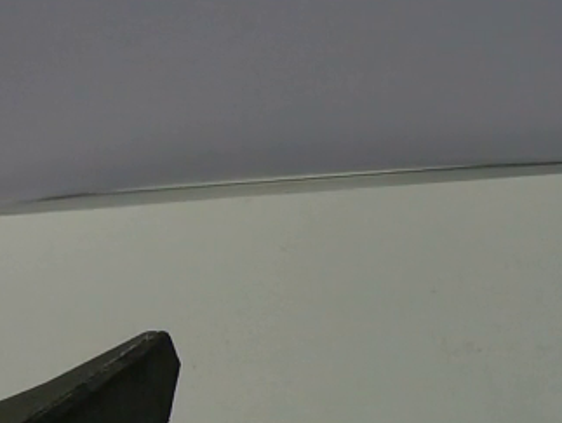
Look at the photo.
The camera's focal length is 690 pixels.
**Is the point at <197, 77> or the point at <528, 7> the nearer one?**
the point at <528, 7>

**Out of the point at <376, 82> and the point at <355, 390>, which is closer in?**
the point at <355, 390>

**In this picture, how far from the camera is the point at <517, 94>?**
73.9 centimeters

